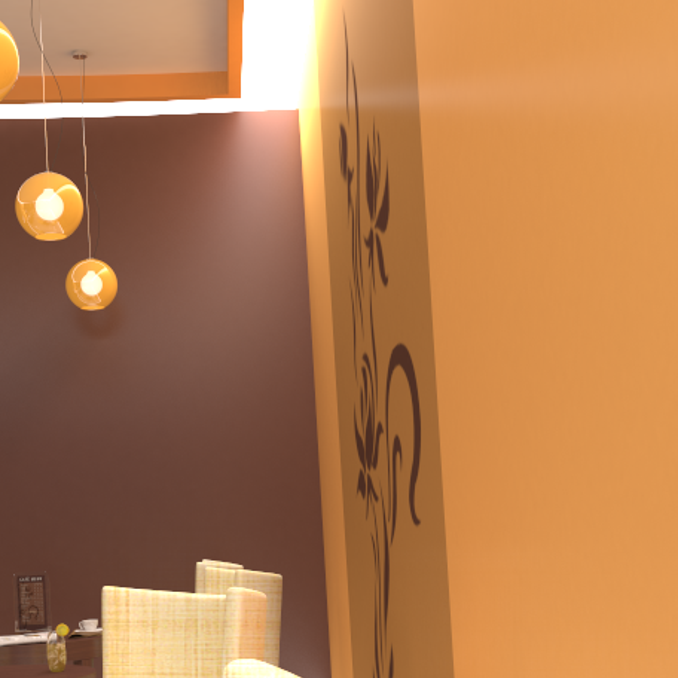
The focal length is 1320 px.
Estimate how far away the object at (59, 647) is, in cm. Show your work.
Endpoints: (59, 623), (54, 672)
True span ≈ 17.9 cm
Span in the image = sqrt((59 - 54)^2 + (672 - 623)^2) = 49 px
Distance = focal length * true span / span in the image = 1320 * 17.9 / 49 = 482.2 cm
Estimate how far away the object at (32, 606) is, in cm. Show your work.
Endpoints: (30, 574), (33, 632)
True span ≈ 29.1 cm
Span in the image = sqrt((33 - 30)^2 + (632 - 574)^2) = 58 px
Distance = focal length * true span / span in the image = 1320 * 29.1 / 58 = 662.3 cm
